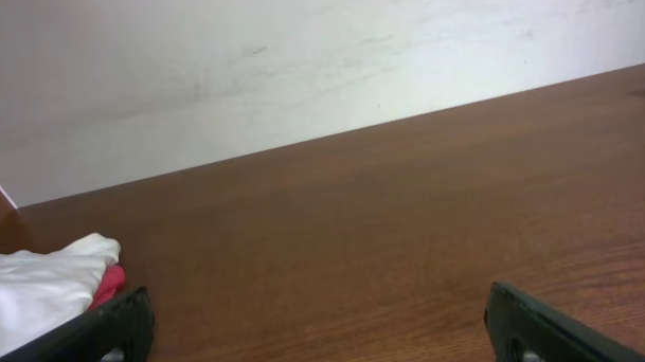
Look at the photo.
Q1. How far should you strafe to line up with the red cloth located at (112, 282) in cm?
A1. left 22.4 cm

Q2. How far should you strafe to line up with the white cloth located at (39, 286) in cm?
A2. left 25.0 cm

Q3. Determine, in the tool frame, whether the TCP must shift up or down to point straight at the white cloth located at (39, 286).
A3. down

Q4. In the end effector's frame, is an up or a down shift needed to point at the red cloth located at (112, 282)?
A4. down

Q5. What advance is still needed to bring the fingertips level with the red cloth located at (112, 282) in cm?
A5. 20.8 cm

